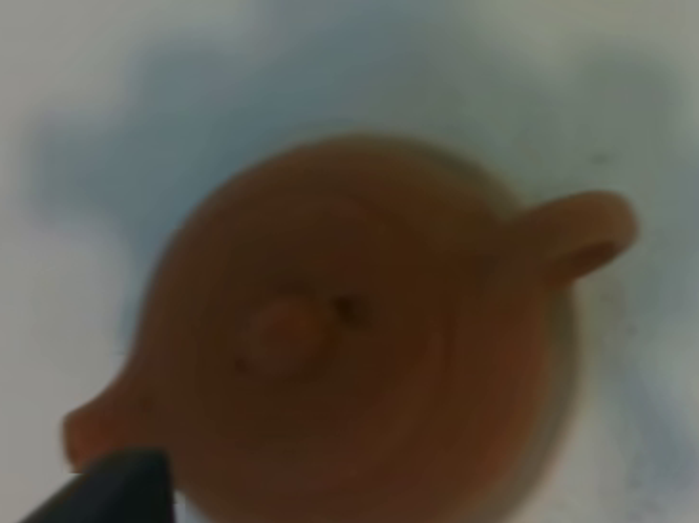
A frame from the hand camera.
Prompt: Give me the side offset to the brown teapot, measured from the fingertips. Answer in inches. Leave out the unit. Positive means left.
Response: +1.3

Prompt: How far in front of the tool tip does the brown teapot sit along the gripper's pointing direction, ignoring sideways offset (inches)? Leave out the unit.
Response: 3.8

